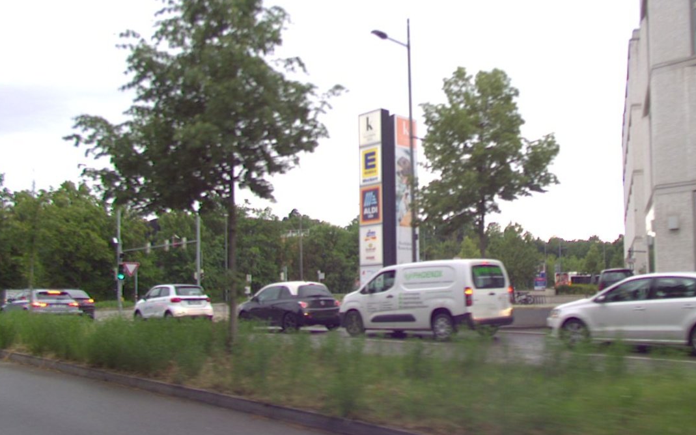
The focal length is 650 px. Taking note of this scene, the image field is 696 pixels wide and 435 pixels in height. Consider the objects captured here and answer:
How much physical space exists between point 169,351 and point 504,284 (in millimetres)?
7786

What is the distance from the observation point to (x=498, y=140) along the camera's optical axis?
17.8 metres

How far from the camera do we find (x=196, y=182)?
10619mm

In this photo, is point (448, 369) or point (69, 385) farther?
point (69, 385)

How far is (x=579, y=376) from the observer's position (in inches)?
265

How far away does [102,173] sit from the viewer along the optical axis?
1037 centimetres

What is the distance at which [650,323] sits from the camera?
10826 mm

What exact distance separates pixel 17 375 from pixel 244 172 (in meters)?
5.44

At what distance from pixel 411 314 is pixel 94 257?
61.8 m

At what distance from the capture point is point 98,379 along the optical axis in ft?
34.7

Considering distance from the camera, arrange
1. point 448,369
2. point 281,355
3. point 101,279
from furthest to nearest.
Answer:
point 101,279
point 281,355
point 448,369

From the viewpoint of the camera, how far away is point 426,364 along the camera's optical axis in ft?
25.1

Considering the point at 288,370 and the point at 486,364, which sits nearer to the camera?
the point at 486,364

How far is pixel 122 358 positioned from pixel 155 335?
73 centimetres

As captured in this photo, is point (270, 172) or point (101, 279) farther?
point (101, 279)

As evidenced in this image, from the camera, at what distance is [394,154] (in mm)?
32526

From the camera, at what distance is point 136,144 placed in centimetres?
1060

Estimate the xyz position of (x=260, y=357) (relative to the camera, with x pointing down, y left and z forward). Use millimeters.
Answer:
(1831, 1168, 8755)

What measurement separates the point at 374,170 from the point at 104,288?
5049 cm

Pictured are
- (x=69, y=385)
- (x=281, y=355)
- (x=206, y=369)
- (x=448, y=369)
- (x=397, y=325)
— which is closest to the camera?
(x=448, y=369)

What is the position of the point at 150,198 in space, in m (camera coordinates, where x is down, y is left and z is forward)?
(-0.26, 2.95, 10.18)

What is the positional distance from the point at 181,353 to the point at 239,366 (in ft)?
5.38

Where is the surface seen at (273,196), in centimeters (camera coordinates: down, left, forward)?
(-31, 119, 1081)
